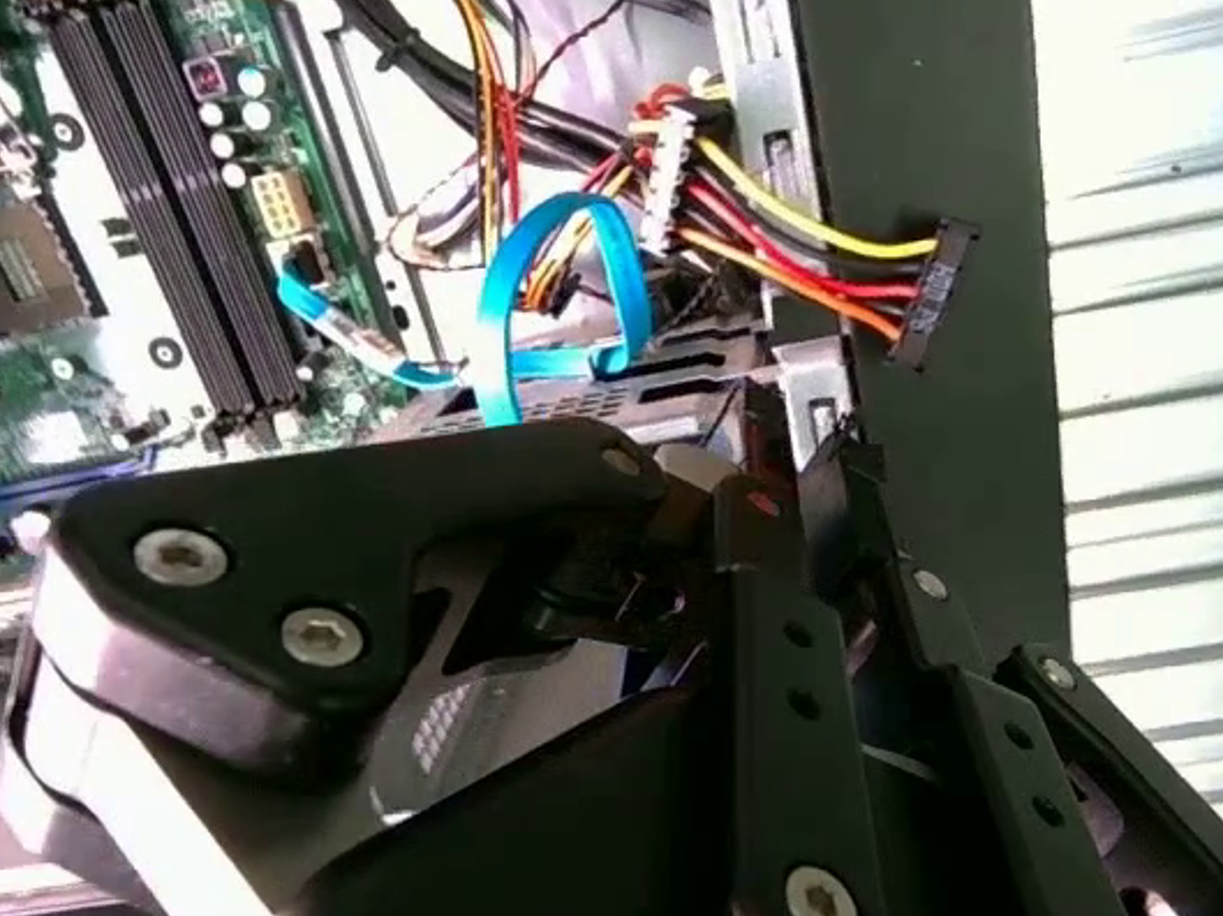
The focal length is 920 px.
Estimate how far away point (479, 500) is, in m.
0.09
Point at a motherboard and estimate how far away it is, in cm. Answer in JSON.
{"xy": [162, 176], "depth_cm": 30.0}
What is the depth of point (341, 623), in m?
0.07
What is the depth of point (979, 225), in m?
0.15
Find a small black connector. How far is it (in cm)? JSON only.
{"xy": [953, 234], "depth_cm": 14.5}
